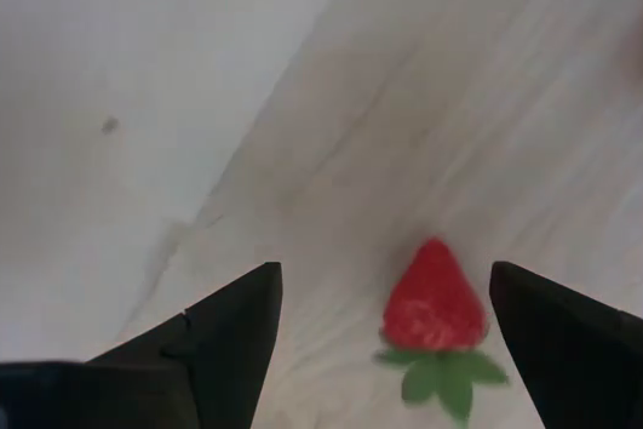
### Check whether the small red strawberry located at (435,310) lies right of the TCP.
Yes

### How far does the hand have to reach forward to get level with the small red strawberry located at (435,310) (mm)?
11 mm

